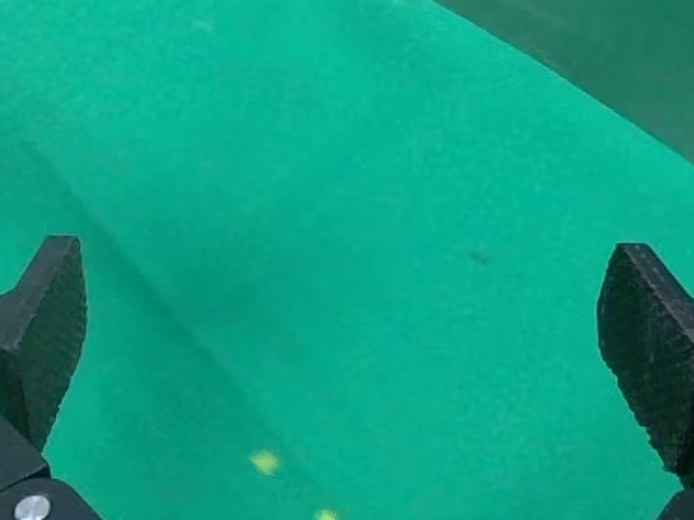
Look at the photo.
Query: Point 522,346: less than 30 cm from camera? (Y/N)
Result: N
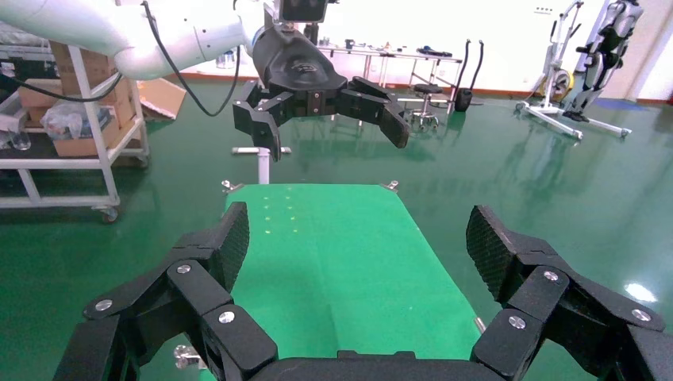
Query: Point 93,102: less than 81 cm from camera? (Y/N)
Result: N
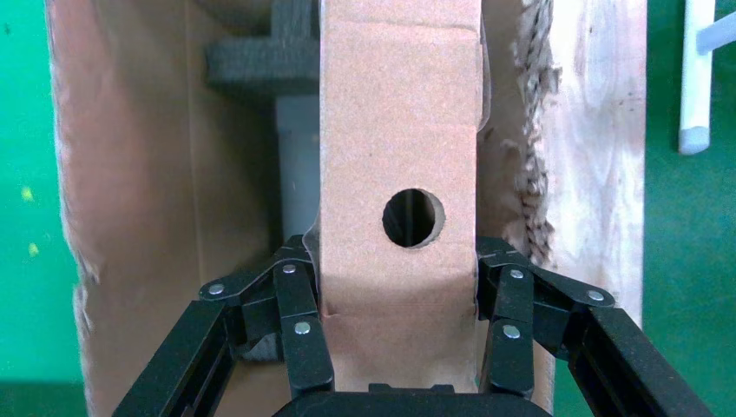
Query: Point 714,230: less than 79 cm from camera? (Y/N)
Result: Y
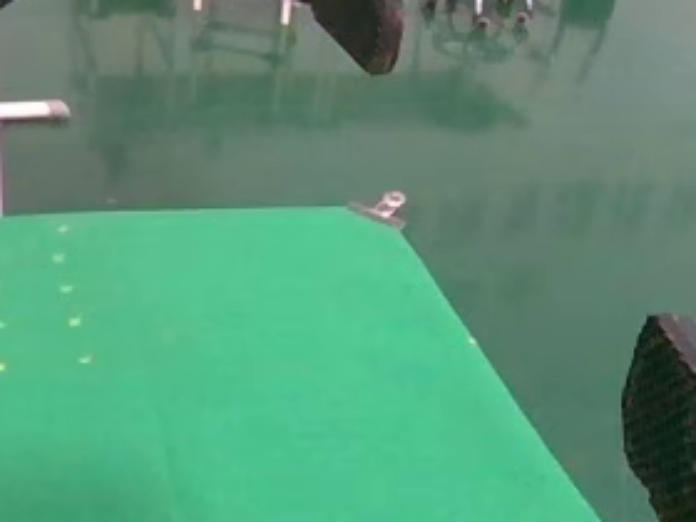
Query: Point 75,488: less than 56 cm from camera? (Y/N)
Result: N
